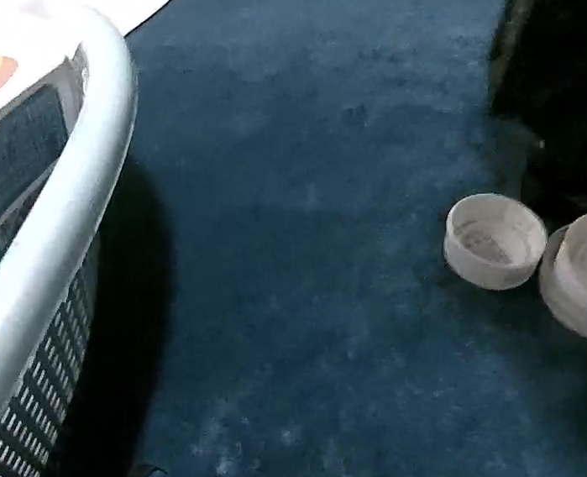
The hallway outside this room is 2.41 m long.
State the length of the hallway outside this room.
2.41 m
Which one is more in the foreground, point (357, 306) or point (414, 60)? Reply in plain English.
Looking at point (357, 306) and point (414, 60), the camera sits closer to point (357, 306).
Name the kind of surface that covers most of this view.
It is a dark blue, carpet-like surface.
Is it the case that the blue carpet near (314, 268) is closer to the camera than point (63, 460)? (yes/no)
No.
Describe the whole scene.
A dark blue, carpet-like surface fills most of the view. On the left is part of a pale basket-like object with a thick curved rim and slotted sides. On the right are a small round whitish container and another pale round object cut off by the edge, with a dark area above them.
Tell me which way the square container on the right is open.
The container on the right is round, not square, and its open side faces up.
